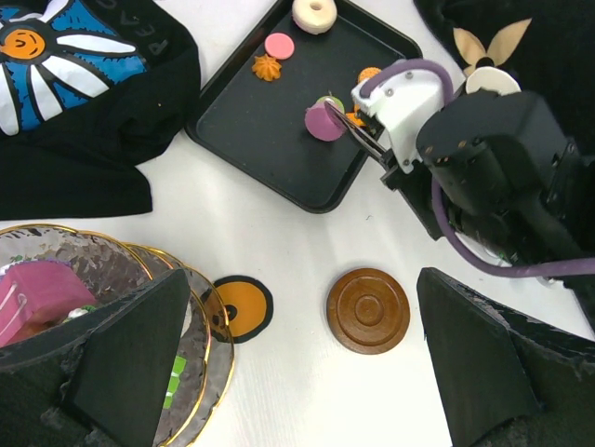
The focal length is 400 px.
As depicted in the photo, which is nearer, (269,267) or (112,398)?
(112,398)

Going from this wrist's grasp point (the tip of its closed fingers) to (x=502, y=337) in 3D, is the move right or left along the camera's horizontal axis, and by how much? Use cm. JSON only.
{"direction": "right", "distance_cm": 4.2}

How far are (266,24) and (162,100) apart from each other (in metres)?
0.23

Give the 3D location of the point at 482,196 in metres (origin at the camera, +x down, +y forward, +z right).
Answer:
(-0.016, 0.235, 0.110)

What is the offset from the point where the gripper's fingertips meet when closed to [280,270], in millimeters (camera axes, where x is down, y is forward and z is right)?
(41, 368, -24)

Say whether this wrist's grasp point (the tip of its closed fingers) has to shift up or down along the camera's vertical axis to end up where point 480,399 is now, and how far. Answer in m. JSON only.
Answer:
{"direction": "down", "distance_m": 0.023}

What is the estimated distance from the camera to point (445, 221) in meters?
0.31

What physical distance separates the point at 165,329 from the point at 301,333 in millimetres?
390

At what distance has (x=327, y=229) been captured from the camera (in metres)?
0.54

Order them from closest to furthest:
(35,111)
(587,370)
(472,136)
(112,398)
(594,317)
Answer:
(587,370)
(112,398)
(472,136)
(35,111)
(594,317)

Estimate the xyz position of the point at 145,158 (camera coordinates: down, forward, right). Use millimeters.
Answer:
(-83, 519, -195)

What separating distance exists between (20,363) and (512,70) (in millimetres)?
694

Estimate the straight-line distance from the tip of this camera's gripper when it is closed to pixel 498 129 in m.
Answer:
0.14

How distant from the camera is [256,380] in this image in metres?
0.47

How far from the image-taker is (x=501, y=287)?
560 mm

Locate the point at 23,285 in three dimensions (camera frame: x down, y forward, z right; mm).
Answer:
(33, 215, -145)

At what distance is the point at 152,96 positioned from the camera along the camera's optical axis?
1.551 ft

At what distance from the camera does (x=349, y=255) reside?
1.761 ft

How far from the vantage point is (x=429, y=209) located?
0.34 metres

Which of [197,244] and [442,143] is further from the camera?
[197,244]

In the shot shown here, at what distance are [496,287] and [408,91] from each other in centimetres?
38.3

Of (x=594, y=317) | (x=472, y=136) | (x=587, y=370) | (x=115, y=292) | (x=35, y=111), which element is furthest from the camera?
(x=594, y=317)

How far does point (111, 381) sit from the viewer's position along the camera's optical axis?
0.09 metres

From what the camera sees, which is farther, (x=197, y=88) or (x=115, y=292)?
(x=197, y=88)

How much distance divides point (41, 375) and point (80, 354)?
0.01 meters

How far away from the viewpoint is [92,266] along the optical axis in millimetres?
260

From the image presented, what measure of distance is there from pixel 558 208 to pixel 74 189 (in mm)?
490
